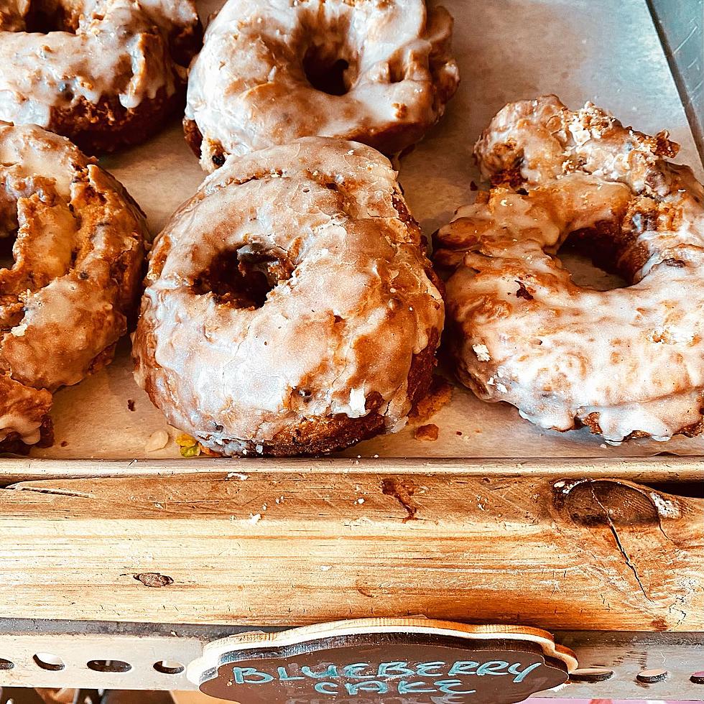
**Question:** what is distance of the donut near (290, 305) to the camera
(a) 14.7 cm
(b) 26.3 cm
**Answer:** b

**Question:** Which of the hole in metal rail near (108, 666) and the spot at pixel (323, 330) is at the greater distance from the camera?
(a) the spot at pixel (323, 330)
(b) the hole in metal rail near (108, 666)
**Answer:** b

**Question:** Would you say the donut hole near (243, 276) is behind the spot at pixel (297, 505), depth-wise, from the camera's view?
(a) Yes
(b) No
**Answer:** a

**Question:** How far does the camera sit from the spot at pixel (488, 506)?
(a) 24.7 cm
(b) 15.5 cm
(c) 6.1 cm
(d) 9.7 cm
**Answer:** a

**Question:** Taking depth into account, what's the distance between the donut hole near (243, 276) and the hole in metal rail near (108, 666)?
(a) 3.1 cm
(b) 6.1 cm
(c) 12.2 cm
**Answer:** c

